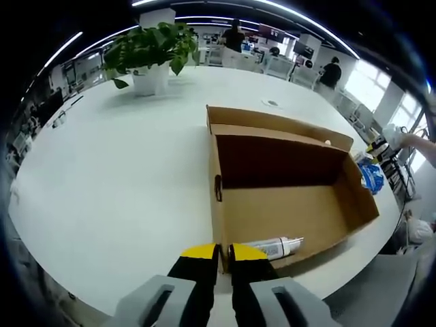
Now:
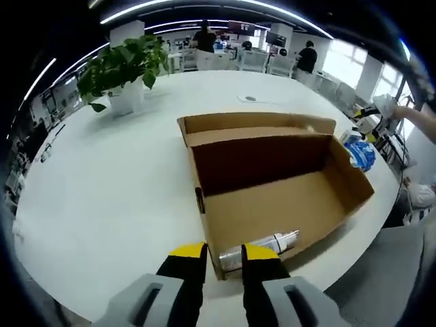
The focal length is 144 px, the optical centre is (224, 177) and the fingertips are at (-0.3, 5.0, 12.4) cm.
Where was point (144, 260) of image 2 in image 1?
[148, 244]
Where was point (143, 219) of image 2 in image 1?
[152, 201]
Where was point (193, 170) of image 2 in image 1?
[214, 158]
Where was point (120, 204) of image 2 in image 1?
[129, 182]
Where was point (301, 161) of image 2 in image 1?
[315, 172]
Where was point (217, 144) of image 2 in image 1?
[241, 137]
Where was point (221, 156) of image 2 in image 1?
[243, 150]
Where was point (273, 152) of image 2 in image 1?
[292, 157]
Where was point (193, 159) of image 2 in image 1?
[216, 146]
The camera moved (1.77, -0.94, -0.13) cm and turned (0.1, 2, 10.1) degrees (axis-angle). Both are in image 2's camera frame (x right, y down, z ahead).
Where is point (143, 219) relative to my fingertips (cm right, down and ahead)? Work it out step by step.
Match in image 1: (152, 201)
Lens distortion: too large to triangulate
Depth by eye ≈ 20.2 cm
Right of the camera ≈ -13.4 cm
Down from the camera ≈ 6.8 cm
Offset = (right, down, depth) - fingertips = (-13.4, 6.8, 20.2) - (-0.3, 5.0, 12.4) = (-13.1, 1.8, 7.8) cm
If I closed now, would that point be between the fingertips? no
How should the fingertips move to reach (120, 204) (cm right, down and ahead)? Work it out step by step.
Match in image 1: (129, 182)
Lens distortion: too large to triangulate
Depth by eye ≈ 21.2 cm
Right of the camera ≈ -19.4 cm
Down from the camera ≈ 4.9 cm
Offset = (right, down, depth) - fingertips = (-19.4, 4.9, 21.2) - (-0.3, 5.0, 12.4) = (-19.1, -0.1, 8.8) cm
If I closed now, would that point be between the fingertips? no
